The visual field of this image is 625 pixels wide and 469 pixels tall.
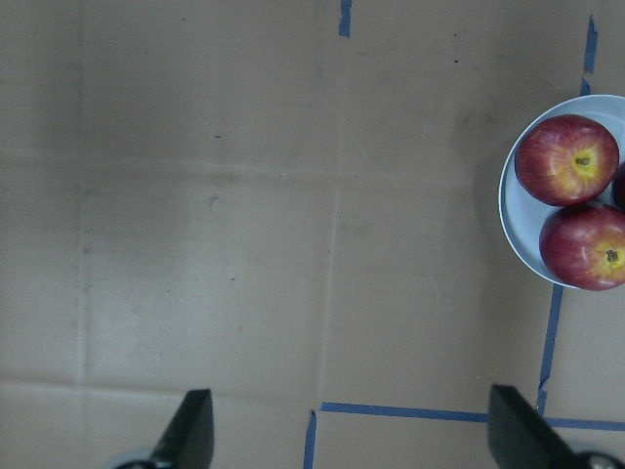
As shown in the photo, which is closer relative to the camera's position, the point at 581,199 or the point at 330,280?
the point at 581,199

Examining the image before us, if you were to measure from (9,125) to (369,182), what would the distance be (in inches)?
13.83

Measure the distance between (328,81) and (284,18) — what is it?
7.0 cm

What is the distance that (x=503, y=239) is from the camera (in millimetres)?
448

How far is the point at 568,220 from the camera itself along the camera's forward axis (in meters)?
0.400

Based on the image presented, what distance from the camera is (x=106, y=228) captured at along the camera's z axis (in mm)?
445

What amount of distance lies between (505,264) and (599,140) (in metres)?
0.141

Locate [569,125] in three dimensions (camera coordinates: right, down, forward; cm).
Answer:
(21.1, -9.1, 37.3)

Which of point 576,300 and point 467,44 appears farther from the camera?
point 576,300

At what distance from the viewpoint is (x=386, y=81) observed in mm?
429

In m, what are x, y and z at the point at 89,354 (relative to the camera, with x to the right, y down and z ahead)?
(-0.228, 0.120, 0.461)

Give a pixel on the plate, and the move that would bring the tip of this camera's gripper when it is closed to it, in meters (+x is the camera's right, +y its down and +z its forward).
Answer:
[514,226], offset (0.182, -0.067, 0.278)

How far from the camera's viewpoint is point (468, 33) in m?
0.423

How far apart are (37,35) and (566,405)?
63.9 cm

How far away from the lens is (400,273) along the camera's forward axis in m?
0.452

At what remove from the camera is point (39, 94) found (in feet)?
1.410

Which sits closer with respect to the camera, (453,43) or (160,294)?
(453,43)

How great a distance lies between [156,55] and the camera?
0.425 metres
